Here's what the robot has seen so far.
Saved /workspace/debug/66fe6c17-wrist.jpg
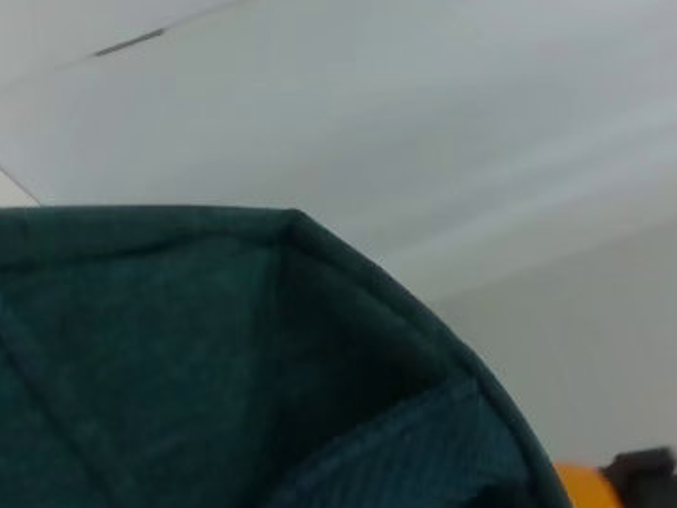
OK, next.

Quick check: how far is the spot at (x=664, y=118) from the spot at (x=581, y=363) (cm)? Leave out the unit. 53.7
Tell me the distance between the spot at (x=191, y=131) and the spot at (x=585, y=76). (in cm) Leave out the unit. 32.3
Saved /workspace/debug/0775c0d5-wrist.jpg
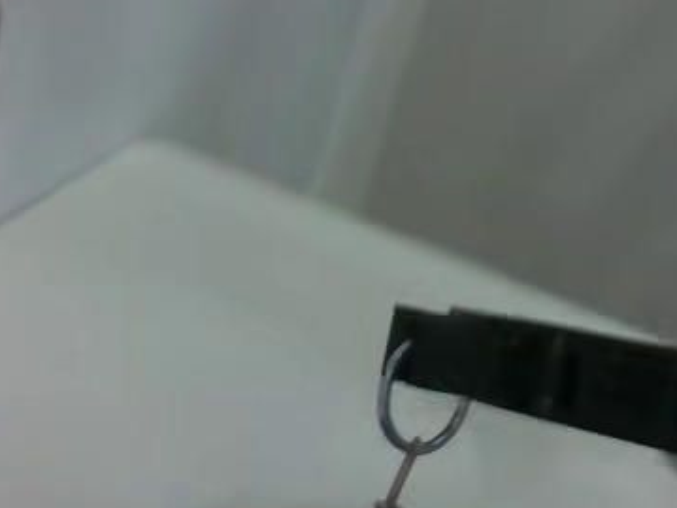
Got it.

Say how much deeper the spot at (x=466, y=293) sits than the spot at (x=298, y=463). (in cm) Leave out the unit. 20.9
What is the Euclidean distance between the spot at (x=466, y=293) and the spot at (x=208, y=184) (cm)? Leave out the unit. 20.3
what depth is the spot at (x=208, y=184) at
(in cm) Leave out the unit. 83.5
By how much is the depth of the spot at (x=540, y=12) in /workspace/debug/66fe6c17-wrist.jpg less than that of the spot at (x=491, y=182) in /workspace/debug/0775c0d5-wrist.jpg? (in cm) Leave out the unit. 75.7
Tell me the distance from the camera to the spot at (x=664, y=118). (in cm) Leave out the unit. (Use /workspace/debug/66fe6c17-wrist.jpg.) 110.0
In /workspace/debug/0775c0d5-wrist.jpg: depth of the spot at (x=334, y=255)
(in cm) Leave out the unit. 79.8
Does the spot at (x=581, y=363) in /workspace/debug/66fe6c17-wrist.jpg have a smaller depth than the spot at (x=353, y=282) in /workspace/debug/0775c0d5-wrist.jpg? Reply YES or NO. NO
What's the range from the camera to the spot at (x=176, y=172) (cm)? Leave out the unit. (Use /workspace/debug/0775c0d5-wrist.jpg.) 83.5
